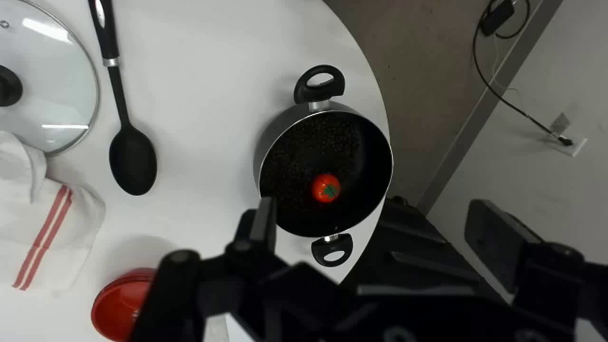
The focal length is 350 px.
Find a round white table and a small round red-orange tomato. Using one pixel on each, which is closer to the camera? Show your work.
Round white table: at (209, 90), depth ≈ 59.1 cm
Small round red-orange tomato: at (326, 188), depth ≈ 68.8 cm
Depths: 59.1 < 68.8
Closer to the camera: round white table
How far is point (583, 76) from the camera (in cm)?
115.6
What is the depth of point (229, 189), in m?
0.675
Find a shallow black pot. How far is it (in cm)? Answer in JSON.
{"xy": [375, 154], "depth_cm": 70.1}
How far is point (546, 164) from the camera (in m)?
1.214
